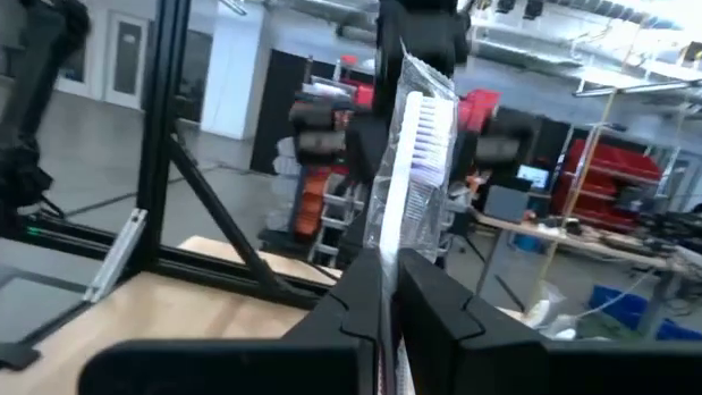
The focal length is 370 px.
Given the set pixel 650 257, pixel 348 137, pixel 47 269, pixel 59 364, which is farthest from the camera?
pixel 650 257

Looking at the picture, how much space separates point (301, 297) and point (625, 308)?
10.155 ft

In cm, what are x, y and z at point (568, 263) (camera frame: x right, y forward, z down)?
(242.9, 404.9, 74.1)

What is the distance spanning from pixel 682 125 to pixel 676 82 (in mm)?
617

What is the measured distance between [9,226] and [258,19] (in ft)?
15.839

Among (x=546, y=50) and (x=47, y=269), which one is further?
(x=546, y=50)

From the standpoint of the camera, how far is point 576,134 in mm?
4561

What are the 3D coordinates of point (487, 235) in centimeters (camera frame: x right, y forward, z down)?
(148.9, 400.0, 41.7)

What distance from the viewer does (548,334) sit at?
0.384m

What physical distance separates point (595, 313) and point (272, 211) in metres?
2.586

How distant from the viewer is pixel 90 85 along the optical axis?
465.9 centimetres

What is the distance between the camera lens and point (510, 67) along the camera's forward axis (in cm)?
456.9

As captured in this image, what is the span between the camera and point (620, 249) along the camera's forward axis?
209.0 cm

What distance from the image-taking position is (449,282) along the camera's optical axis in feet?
0.264

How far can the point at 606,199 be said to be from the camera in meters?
4.326

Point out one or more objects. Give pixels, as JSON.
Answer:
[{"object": "wrapped brush", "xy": [415, 153]}]

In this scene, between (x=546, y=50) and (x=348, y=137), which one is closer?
(x=348, y=137)

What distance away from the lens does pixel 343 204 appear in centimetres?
229.2
